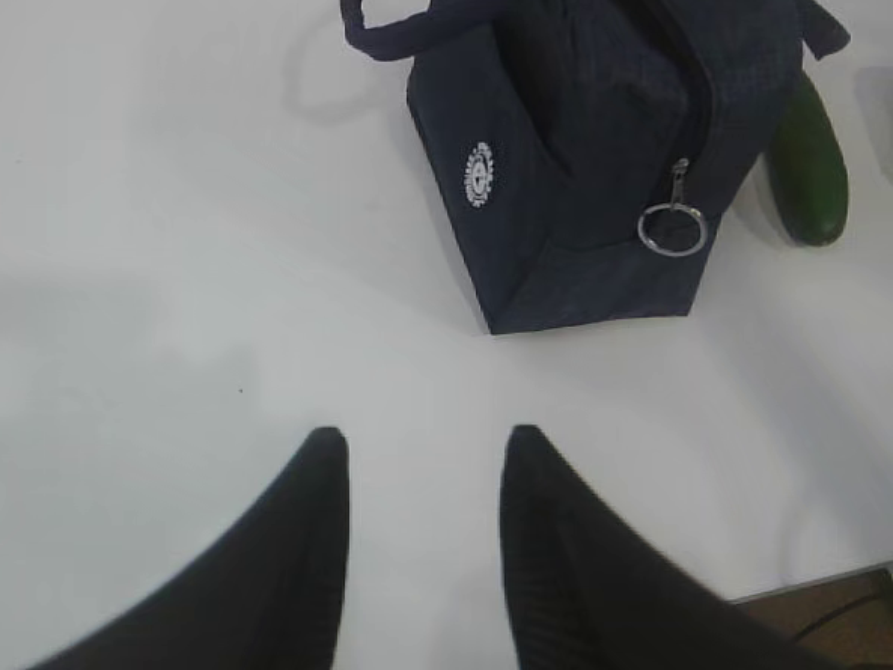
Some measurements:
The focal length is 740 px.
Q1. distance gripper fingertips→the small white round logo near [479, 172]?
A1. 0.283 metres

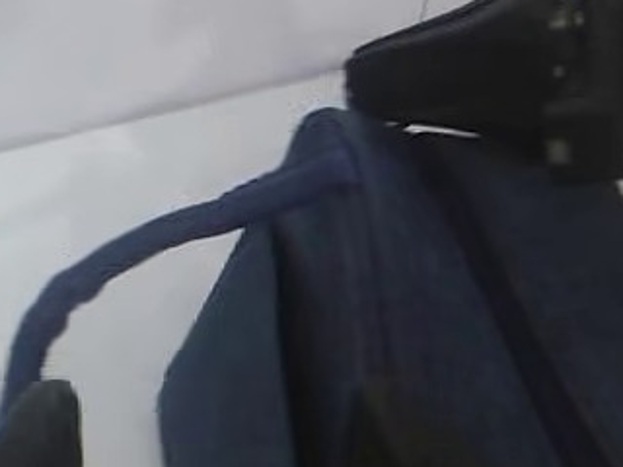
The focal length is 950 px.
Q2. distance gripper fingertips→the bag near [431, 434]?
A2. 0.031 metres

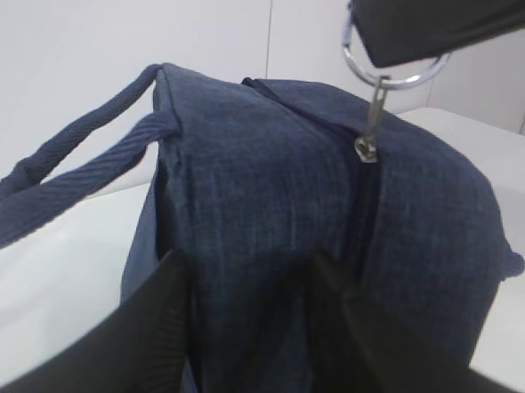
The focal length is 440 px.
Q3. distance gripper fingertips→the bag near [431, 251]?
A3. 0.048 metres

